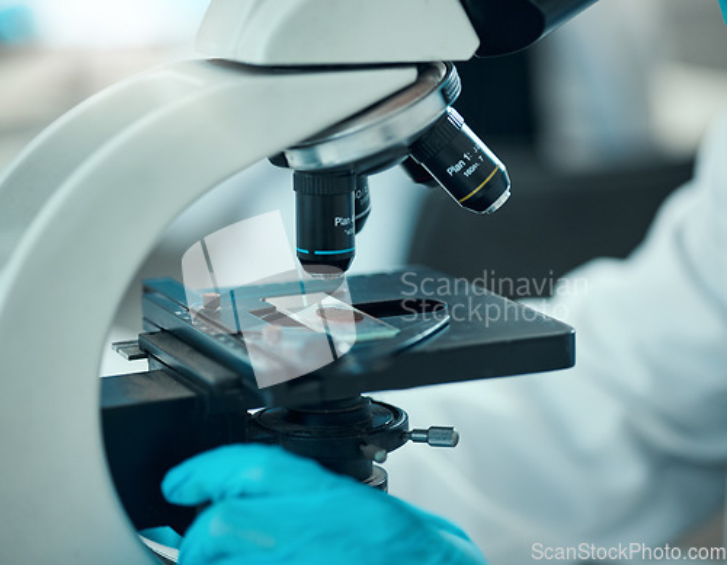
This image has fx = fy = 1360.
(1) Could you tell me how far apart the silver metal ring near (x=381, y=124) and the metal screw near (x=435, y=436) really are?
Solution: 10.9 cm
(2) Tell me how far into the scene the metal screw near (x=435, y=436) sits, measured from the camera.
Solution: 46.7 cm
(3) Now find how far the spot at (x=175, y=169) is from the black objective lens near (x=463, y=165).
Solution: 10.0 cm
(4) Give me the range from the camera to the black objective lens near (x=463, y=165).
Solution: 45.9 cm
